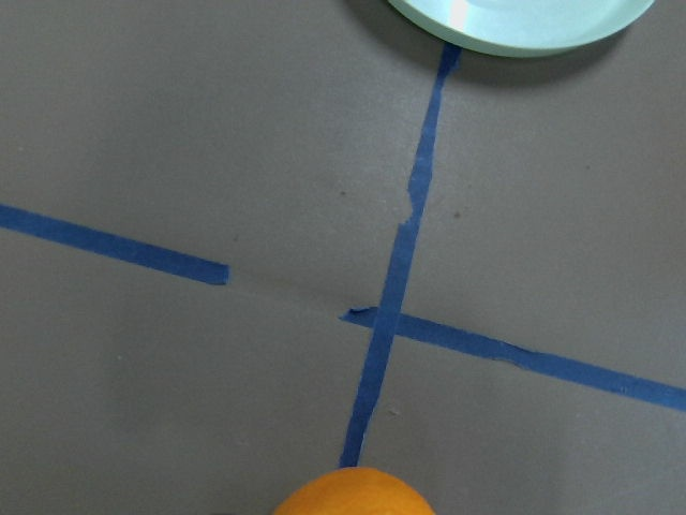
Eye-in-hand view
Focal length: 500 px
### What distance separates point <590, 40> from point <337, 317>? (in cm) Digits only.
18.6

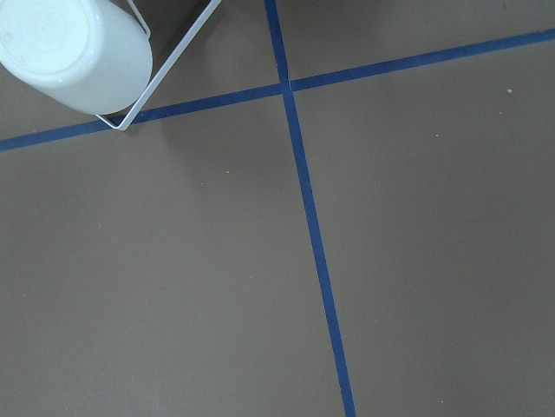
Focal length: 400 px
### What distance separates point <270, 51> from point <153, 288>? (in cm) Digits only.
24.3

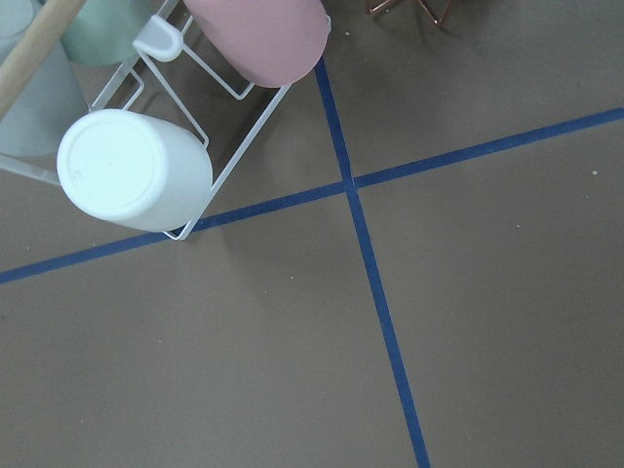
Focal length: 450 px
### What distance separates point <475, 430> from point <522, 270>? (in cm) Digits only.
13.8

